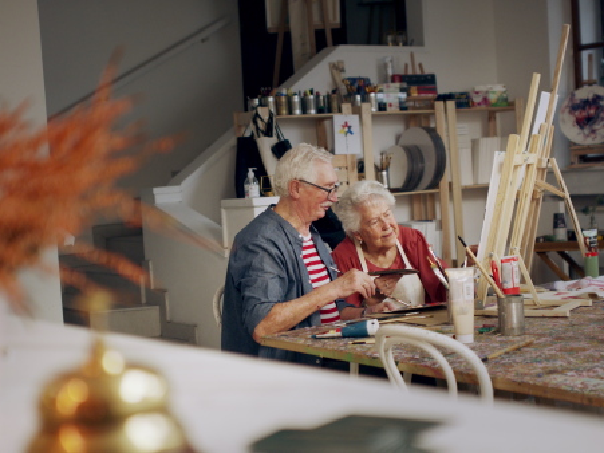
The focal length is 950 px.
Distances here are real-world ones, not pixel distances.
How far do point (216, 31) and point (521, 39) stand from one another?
9.53 ft

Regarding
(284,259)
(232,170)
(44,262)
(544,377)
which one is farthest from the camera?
(232,170)

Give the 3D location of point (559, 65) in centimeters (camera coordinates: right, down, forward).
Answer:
(102, -64, 373)

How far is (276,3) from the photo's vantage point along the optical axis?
823 centimetres

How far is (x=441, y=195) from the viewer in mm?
7713

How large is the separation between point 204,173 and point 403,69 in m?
1.98

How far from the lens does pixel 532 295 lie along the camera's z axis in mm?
3248

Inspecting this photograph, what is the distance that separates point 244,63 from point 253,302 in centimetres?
627

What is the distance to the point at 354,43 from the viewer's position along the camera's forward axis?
925cm

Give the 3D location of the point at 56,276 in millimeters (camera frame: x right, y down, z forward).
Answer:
(-170, 35, 665)

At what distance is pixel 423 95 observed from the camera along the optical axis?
7625mm

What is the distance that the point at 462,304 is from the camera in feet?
8.76

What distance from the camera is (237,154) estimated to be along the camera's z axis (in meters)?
6.83

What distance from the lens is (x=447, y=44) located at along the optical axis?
323 inches

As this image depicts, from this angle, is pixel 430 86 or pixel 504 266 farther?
pixel 430 86

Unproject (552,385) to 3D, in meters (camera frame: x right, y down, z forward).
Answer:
(0.55, 0.35, 2.06)

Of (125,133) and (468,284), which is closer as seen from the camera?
(125,133)

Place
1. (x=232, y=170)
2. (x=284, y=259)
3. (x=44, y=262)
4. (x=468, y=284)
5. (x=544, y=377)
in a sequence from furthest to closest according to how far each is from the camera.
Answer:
(x=232, y=170) > (x=284, y=259) > (x=468, y=284) > (x=544, y=377) > (x=44, y=262)

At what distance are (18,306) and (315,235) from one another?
2920 mm

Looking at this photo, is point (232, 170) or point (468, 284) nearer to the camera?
point (468, 284)

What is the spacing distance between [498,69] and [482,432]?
26.4 ft

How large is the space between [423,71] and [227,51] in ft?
7.06

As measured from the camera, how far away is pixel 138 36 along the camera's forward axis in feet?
28.9
